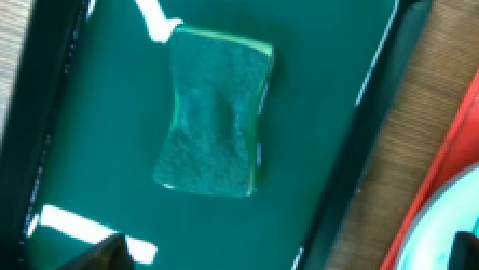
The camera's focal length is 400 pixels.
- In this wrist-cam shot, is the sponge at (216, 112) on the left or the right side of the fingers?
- left
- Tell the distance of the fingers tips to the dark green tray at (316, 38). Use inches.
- 6 in
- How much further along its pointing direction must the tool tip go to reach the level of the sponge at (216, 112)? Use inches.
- 5 in
